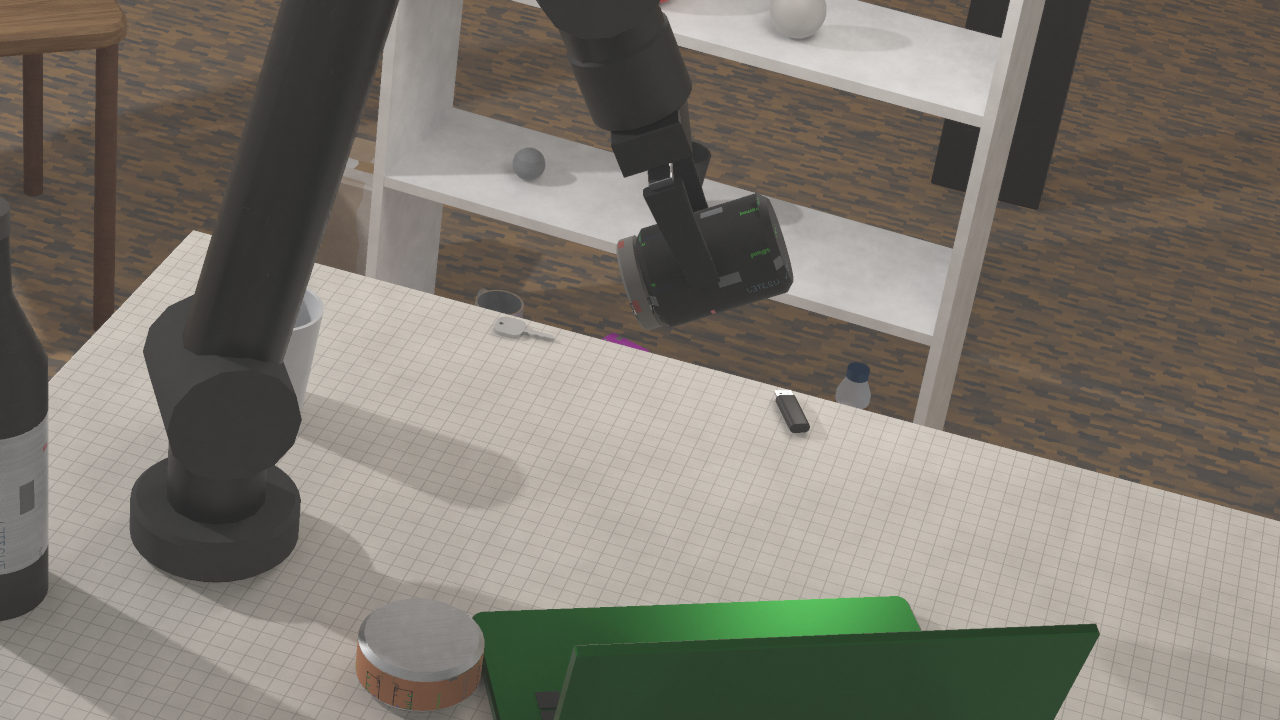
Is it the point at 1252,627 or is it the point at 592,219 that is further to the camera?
the point at 592,219

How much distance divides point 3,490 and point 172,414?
4.72 inches

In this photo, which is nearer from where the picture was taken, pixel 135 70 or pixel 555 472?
pixel 555 472

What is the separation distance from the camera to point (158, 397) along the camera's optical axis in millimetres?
1673

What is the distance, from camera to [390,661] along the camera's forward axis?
162.3 centimetres

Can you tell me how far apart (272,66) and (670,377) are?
1.834 feet

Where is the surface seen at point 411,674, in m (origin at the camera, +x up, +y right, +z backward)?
(-0.207, -0.150, -1.618)

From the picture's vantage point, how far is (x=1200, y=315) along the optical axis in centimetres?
376.4

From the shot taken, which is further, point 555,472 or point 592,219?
point 592,219

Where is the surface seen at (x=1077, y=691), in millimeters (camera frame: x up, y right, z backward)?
(-235, 310, -1746)

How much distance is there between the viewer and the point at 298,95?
5.116ft

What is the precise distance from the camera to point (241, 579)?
1.726 metres

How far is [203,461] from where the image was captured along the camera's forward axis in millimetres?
1669

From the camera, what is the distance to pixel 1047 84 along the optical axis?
386.4 cm

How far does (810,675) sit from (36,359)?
53.7 centimetres

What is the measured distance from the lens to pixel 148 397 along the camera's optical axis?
6.231 feet

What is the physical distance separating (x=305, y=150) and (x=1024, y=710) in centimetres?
57.6
